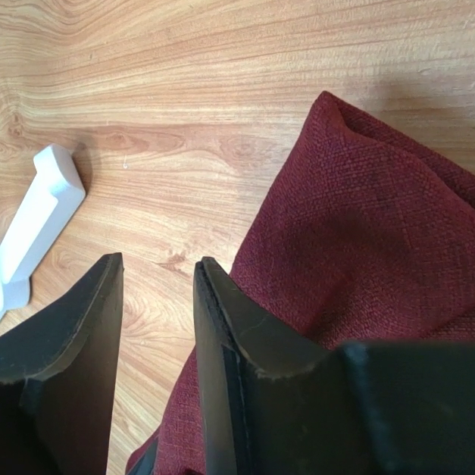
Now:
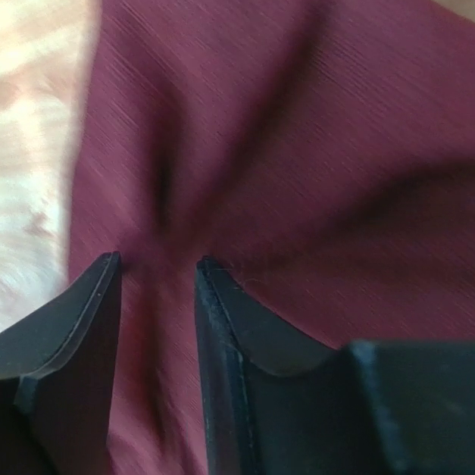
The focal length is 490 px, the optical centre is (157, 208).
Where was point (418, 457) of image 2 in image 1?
on the gripper
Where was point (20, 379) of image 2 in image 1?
on the gripper
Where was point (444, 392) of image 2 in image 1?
on the gripper
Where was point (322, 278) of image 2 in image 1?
out of view
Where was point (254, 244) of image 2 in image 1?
hidden
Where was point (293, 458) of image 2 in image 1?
on the gripper
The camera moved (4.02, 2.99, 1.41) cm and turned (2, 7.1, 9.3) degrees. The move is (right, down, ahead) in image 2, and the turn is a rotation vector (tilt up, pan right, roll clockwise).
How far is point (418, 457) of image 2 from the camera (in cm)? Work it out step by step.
Same point in image 1: it moves with the camera, so can't triangulate
Depth by eye: about 3.0 cm
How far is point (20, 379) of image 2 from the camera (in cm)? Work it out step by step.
Same point in image 1: it moves with the camera, so can't triangulate
Depth by eye: about 4.9 cm
